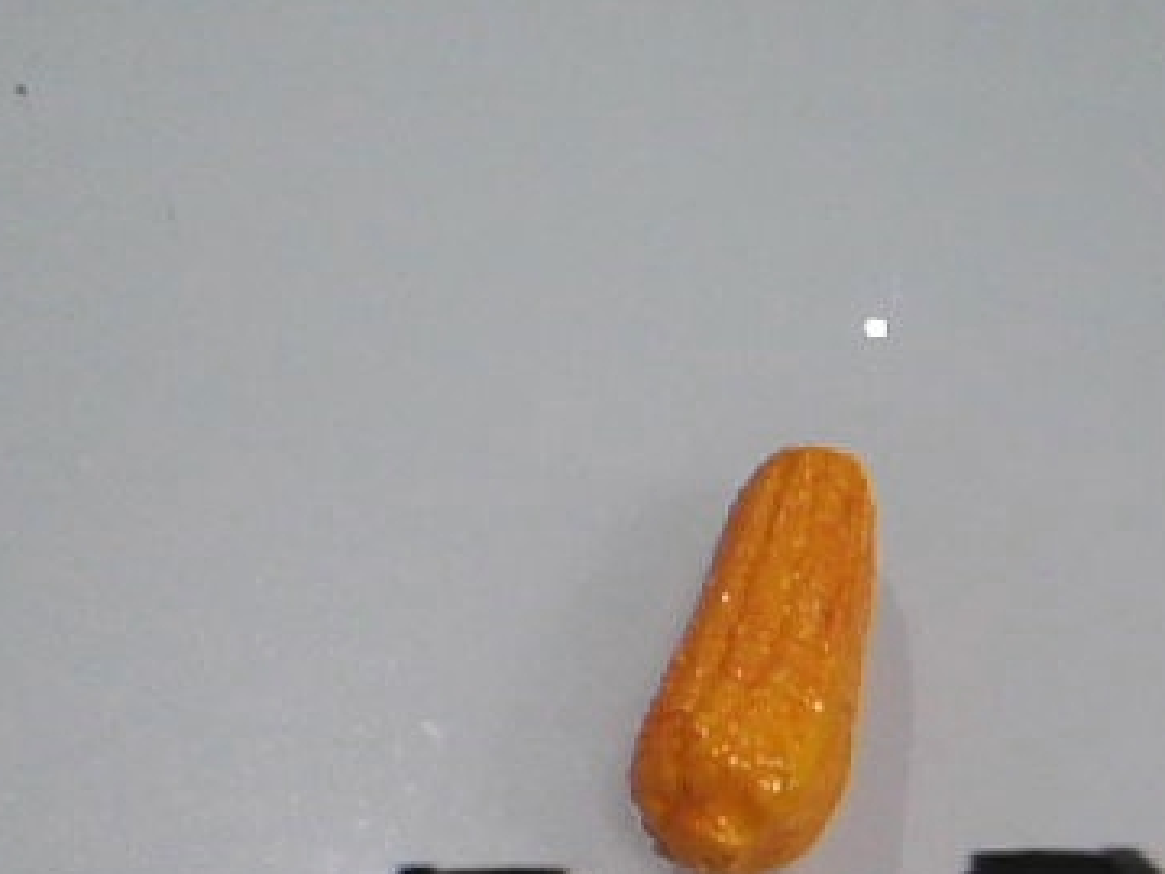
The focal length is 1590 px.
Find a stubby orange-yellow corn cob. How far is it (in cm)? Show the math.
Location: (752, 720)
Edge pixels: (686, 626), (860, 698)
Size in pixels = √((860 − 686)² + (698 − 626)²) = 188 px
Actual size ≈ 4.3 cm
Depth = focal length × actual size ÷ size in pixels = 1590 × 4.3 ÷ 188 = 36.4 cm
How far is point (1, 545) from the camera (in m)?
0.430
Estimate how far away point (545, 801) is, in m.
0.376
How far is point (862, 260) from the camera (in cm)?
53.7
